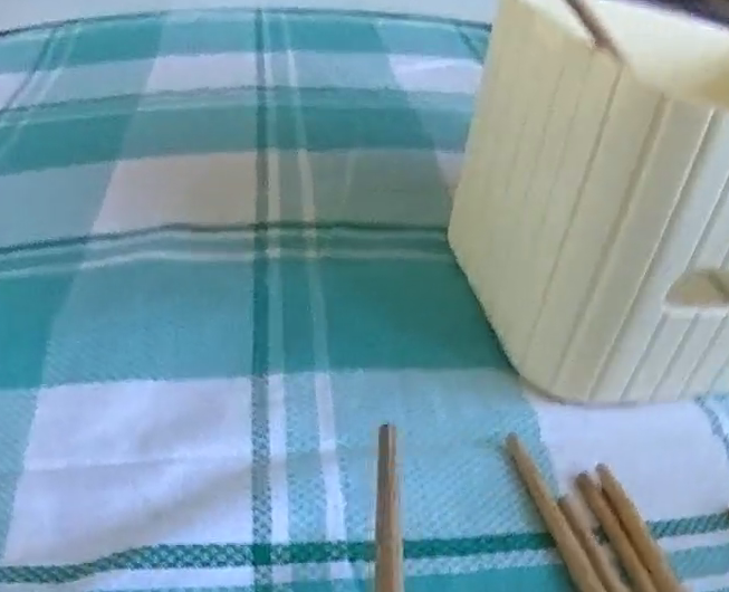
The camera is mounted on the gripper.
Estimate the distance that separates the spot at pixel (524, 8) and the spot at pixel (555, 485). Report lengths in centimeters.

17.0 cm

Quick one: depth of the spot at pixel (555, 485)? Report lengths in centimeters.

21.6 cm

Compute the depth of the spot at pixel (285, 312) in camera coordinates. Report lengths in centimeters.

26.9 cm

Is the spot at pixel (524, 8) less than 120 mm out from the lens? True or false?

false

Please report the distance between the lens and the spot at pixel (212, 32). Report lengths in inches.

21.0 in

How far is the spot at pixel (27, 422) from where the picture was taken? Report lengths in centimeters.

21.4 cm

